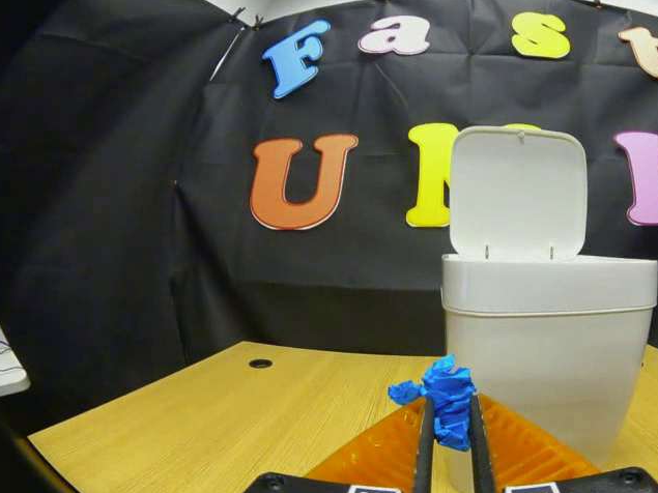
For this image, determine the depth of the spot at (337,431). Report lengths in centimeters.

Roughly 40.1 cm.

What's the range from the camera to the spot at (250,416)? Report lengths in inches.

Roughly 17.6 in.

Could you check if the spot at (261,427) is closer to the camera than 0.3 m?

Nope.

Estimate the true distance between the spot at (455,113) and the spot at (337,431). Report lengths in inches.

Roughly 32.1 in.

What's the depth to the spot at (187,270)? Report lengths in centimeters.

Roughly 90.0 cm.

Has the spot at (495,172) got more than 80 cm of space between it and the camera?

Nope.

